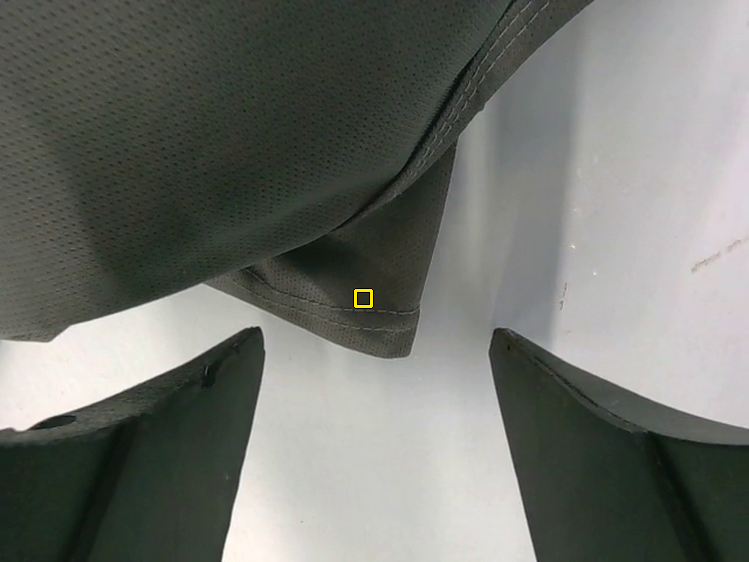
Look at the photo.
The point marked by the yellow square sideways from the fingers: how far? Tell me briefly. Maybe 0.4 cm left.
